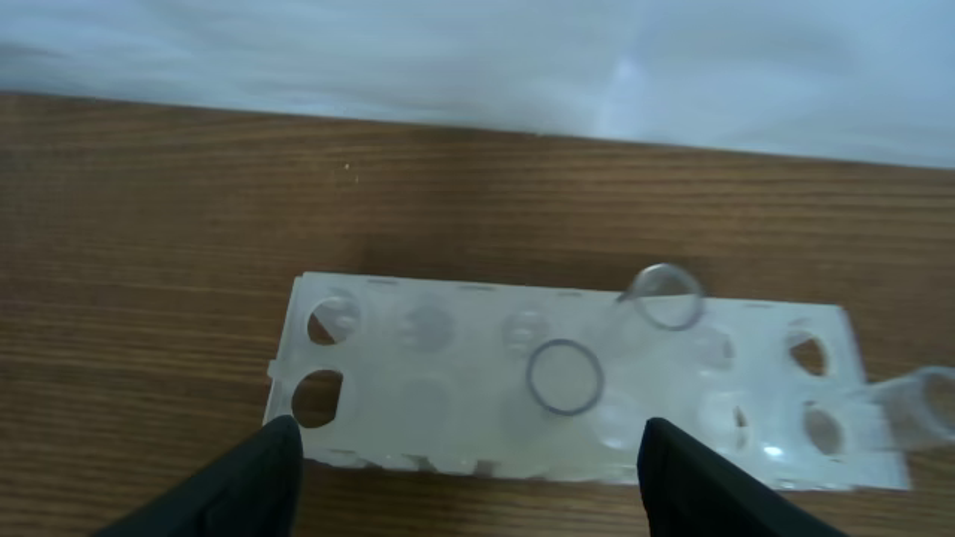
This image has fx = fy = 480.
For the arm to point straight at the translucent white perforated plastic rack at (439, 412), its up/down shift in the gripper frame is 28 millimetres down.
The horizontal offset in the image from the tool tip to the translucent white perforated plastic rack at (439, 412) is 10 millimetres left.
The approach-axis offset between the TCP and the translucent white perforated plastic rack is 40 millimetres.
